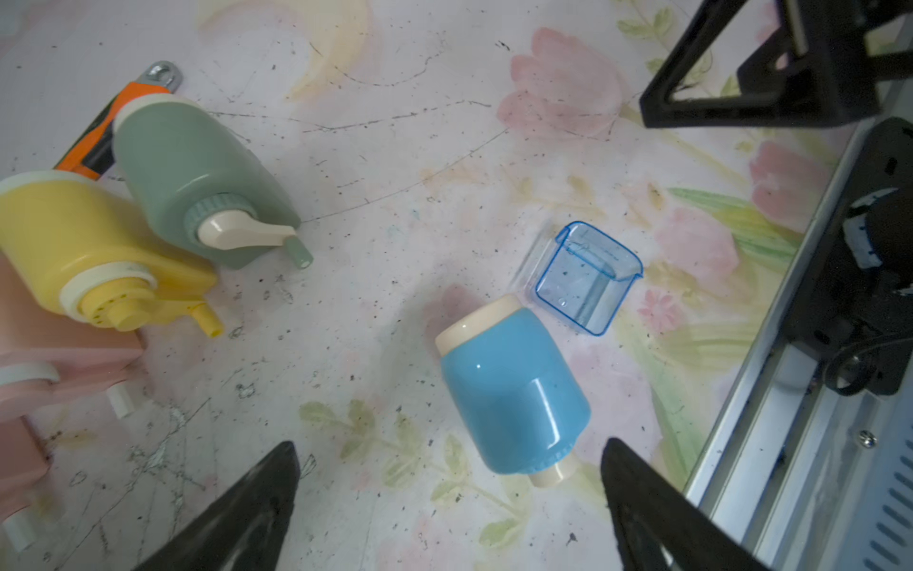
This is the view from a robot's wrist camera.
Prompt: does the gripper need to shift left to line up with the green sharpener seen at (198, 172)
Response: Yes.

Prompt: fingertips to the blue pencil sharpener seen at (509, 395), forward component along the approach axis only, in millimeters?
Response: Estimated 39 mm.

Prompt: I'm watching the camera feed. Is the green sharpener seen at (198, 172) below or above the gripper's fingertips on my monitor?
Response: In the image, the green sharpener seen at (198, 172) is above the gripper's fingertips.

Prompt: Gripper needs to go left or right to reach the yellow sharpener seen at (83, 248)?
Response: Looks like left.

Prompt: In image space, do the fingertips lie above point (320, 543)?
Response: Yes.

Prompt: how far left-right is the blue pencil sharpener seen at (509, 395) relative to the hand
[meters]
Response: For the blue pencil sharpener seen at (509, 395): 0.025 m to the right.

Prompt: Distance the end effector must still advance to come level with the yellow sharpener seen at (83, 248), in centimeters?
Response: 8.1 cm ahead.

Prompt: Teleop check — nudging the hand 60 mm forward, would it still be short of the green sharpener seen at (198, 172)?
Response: Yes.

